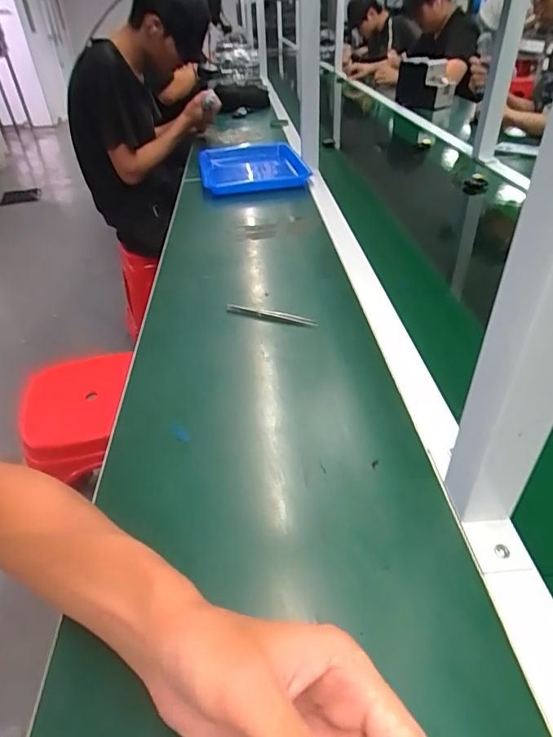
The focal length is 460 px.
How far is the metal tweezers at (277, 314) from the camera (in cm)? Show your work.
Edges: (226, 308), (316, 323)
Real span across the line of sight ≈ 12.2 cm
Span in pixels = √((316 − 226)² + (323 − 308)²) = 91 px
Depth = focal length × real span ÷ span in pixels = 460 × 12.2 ÷ 91 = 61.7 cm
